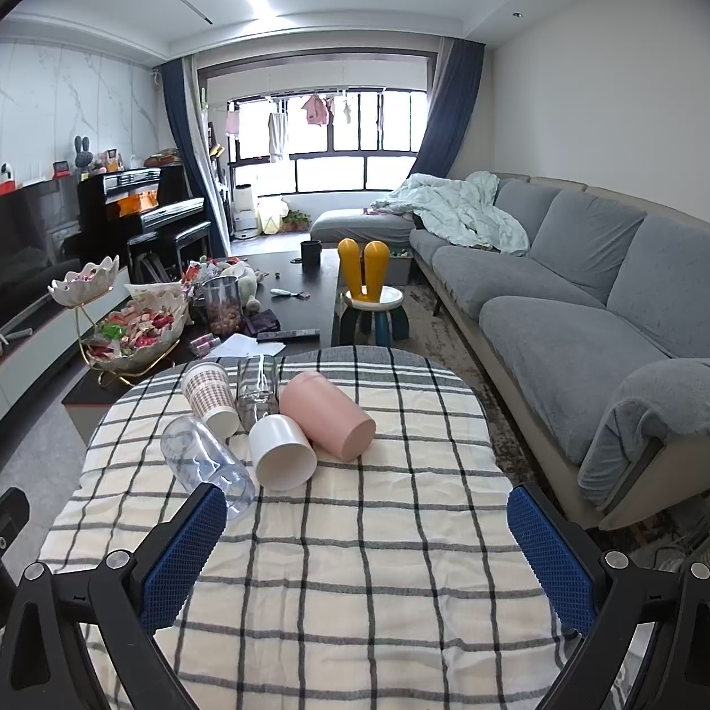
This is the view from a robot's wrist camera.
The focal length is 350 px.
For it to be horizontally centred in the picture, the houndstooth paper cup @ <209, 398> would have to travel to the right.
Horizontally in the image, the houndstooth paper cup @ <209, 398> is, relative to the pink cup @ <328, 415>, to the left.
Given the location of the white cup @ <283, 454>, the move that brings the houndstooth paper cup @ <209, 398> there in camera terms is 11.5 centimeters right, 5.4 centimeters down and 7.0 centimeters back.
